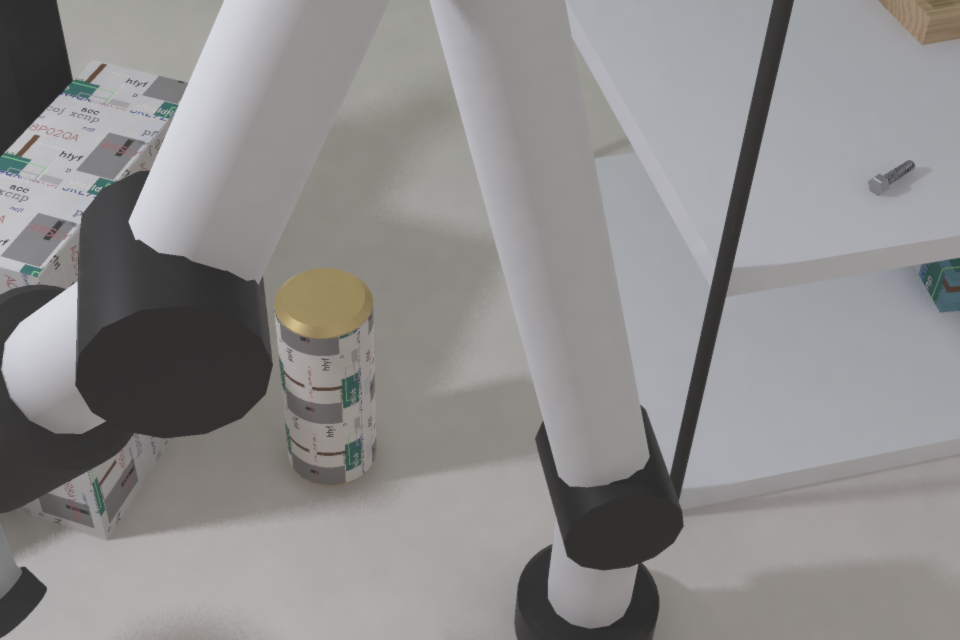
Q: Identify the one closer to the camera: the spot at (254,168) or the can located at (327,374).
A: Closer: the spot at (254,168)
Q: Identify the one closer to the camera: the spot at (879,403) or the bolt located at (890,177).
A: Closer: the bolt located at (890,177)
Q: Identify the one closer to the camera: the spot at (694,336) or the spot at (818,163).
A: Closer: the spot at (818,163)
